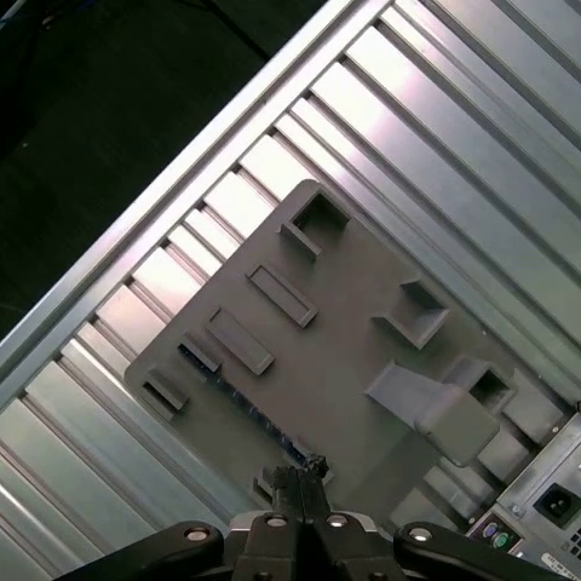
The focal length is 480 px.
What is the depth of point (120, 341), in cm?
36.6
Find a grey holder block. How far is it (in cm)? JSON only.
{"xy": [441, 410], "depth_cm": 22.1}
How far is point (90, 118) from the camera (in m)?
1.179
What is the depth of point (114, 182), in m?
1.172
